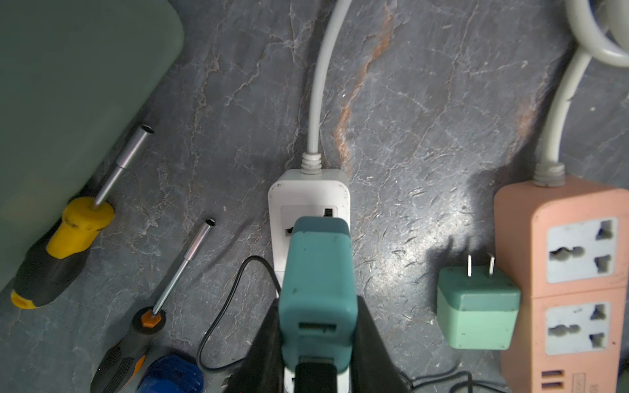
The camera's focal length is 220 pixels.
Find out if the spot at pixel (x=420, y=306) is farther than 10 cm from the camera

Yes

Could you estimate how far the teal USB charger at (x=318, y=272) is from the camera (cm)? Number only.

8.5

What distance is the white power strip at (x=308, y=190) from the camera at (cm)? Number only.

12.6

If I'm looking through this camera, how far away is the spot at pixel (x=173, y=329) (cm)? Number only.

20.3

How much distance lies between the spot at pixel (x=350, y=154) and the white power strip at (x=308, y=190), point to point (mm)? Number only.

43

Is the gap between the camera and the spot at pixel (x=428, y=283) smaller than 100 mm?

No

